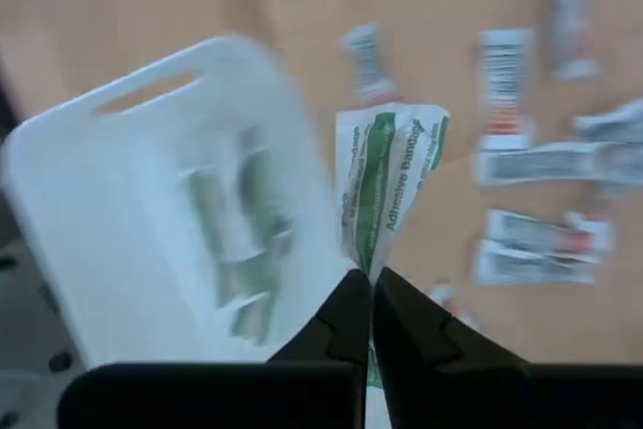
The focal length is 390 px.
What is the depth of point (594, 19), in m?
0.19
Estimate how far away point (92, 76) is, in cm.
24.4
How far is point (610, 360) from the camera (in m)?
0.22
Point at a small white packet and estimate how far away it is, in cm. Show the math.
Position in the image: (578, 66)
Opposite edges: (552, 41), (589, 38)
Size in the image = √((589 − 552)² + (41 − 38)²) = 37 px
Real size ≈ 1.8 cm
Depth = focal length × real size / size in the image = 390 × 1.8 / 37 = 19.0 cm
